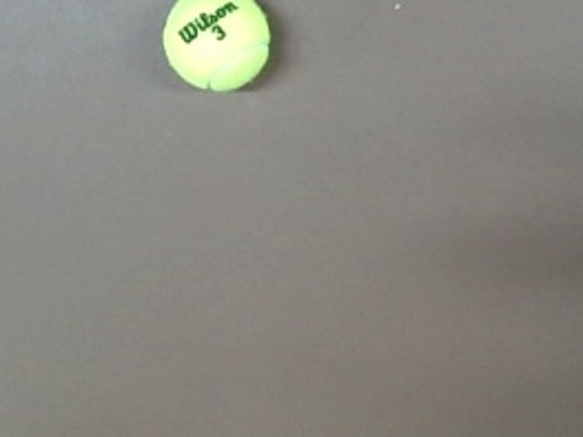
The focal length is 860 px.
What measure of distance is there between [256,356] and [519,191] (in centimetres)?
23.0

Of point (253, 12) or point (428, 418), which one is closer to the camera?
point (253, 12)

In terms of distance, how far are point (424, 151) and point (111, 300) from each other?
25.5cm

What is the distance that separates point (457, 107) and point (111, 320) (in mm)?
298

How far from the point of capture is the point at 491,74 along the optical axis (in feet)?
1.95

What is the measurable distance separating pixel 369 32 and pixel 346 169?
0.10m

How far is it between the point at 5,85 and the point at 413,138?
0.956 feet

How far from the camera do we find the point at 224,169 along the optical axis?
0.62 metres

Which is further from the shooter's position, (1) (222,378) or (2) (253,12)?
(1) (222,378)

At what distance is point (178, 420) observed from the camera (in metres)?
0.67

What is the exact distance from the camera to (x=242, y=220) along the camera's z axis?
630 millimetres

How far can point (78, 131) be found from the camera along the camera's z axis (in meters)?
0.62

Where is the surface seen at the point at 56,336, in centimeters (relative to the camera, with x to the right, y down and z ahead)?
(-17.4, 8.7, 66.0)

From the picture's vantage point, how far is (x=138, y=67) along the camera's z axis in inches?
24.09

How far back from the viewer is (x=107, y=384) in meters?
0.67

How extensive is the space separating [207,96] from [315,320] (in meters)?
0.18

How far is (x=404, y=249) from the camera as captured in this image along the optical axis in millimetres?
625

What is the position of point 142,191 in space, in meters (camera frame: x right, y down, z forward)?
(-0.106, -0.020, 0.631)

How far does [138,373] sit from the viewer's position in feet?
2.17

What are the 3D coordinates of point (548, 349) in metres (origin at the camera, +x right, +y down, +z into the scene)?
(0.192, 0.098, 0.633)

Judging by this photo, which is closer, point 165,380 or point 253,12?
point 253,12
